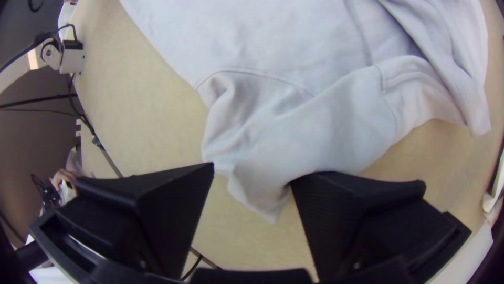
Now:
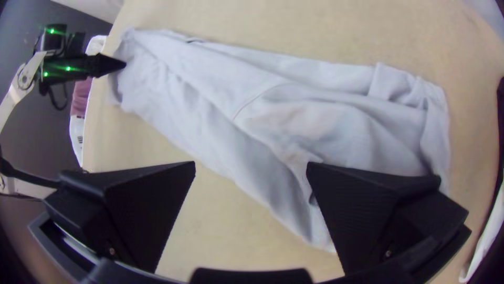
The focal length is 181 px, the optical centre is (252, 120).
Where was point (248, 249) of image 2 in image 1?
[307, 32]
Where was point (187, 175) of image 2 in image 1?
on the gripper
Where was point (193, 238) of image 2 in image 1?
[212, 31]
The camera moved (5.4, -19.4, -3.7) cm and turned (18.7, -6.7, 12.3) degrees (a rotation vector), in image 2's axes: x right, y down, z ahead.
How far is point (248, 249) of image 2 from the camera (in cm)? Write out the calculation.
Match in image 1: (307, 32)
Lens distortion: too large to triangulate
Depth by eye ≈ 17.9 cm
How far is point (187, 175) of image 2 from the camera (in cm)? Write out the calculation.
Match in image 1: it moves with the camera, so can't triangulate
Depth by eye ≈ 9.5 cm
